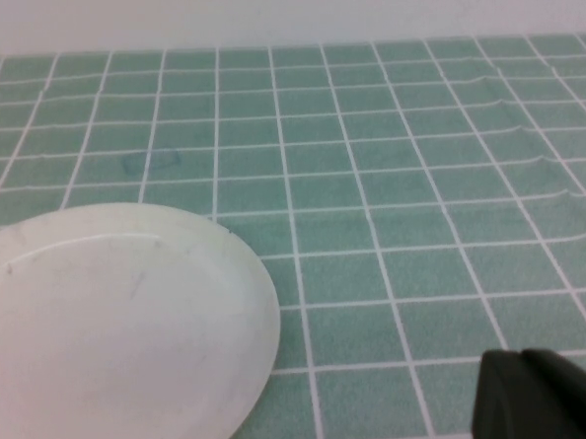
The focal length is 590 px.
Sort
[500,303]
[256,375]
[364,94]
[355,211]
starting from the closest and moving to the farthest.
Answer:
[256,375] < [500,303] < [355,211] < [364,94]

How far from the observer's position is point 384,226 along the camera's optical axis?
14.58 inches

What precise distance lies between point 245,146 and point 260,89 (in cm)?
8.0

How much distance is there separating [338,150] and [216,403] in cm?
21.8

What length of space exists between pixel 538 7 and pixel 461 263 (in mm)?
322

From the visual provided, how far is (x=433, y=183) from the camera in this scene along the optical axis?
402 mm

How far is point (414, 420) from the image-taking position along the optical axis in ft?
0.900

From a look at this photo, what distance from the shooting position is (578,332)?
0.314 metres

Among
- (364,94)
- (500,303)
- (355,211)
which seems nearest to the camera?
(500,303)

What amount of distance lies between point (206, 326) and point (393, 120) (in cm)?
23.3

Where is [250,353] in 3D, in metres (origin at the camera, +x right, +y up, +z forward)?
(-0.021, -0.065, 0.289)

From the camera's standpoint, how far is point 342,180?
0.404 meters

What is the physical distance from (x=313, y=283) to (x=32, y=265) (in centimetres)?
15.9

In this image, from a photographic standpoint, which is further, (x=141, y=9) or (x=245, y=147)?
(x=141, y=9)

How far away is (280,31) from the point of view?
535mm

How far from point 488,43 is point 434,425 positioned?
392 mm

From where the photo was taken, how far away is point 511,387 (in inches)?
3.74

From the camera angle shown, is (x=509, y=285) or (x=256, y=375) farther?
(x=509, y=285)

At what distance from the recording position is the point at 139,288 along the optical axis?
12.84 inches

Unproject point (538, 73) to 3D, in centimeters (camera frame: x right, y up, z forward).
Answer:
(20.6, 12.3, 51.2)

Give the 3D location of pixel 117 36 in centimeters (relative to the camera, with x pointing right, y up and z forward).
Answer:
(-15.2, 15.9, 52.0)

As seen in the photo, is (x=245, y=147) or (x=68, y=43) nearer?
(x=245, y=147)

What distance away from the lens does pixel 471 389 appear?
288mm
